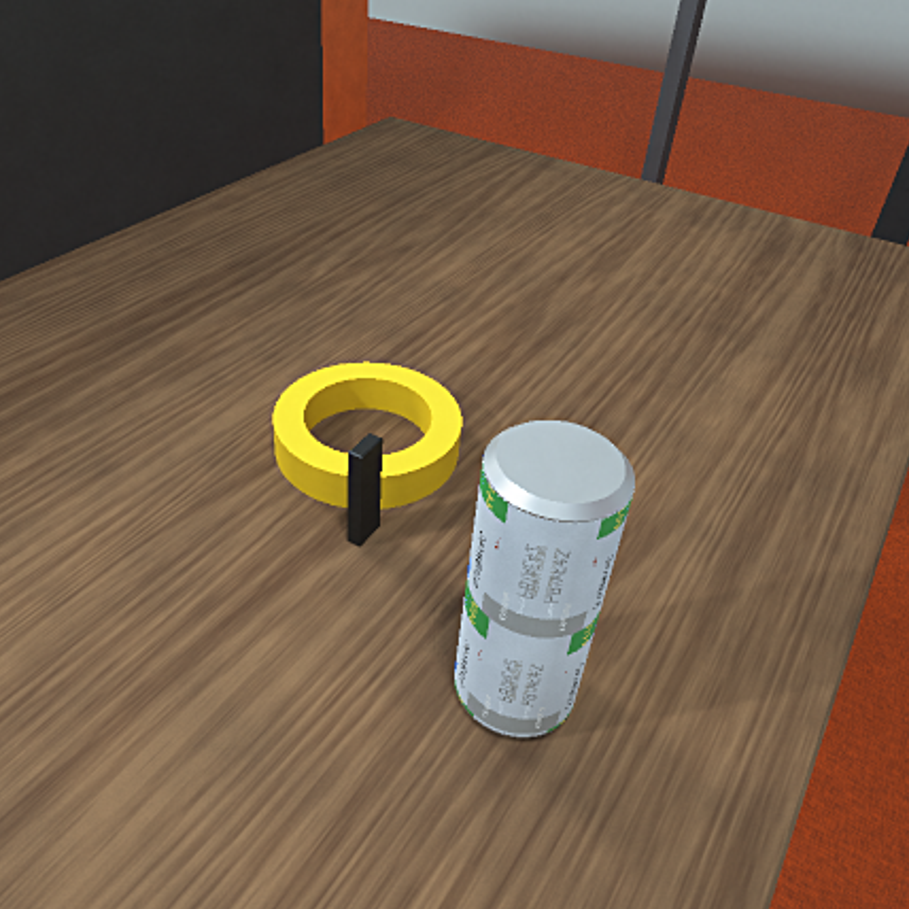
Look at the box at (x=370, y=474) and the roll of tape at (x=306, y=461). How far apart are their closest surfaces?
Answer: approx. 0.9 cm
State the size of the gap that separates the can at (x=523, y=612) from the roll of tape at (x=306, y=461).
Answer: approx. 9.9 cm
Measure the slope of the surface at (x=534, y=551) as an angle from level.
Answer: approx. 90°
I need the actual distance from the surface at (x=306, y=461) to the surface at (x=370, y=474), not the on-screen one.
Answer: approx. 5.3 cm
